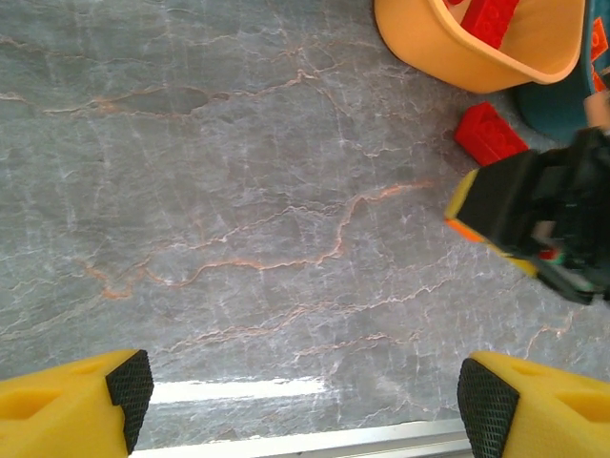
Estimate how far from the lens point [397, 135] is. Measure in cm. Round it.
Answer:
I'd say 29 cm.
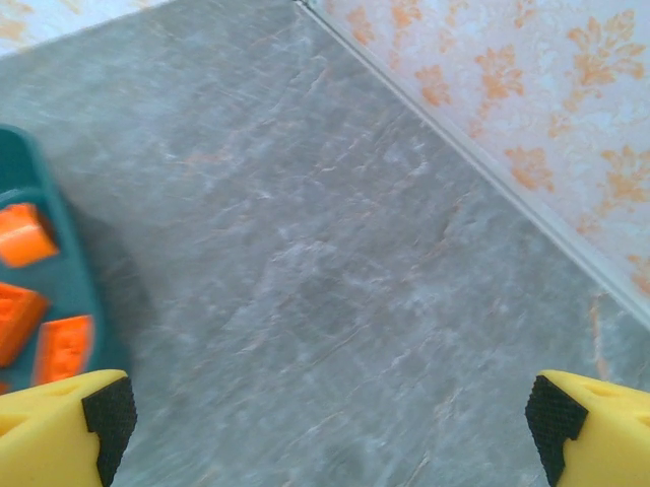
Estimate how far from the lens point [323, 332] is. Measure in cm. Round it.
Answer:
I'd say 27 cm.
